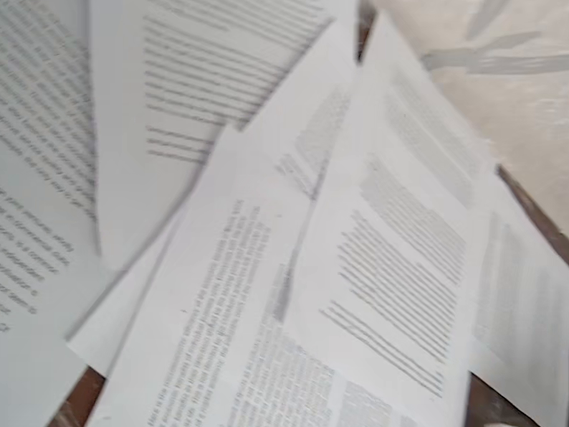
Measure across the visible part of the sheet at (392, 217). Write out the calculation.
Physical span ~ 29.4 cm
Edges: (371, 388), (413, 55)
Apparent span = sqrt((413 - 371)**2 + (388 - 55)**2) = 336 px
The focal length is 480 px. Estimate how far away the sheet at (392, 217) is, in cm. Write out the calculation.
Distance from the camera = focal length * physical span / apparent span = 480 * 29.4 / 336 = 42.0 cm
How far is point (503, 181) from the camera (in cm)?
54.2
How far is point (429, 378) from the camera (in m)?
0.398
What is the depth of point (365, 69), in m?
0.407
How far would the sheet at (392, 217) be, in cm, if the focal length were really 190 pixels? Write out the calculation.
Distance from the camera = focal length * physical span / apparent span = 190 * 29.4 / 336 = 16.6 cm
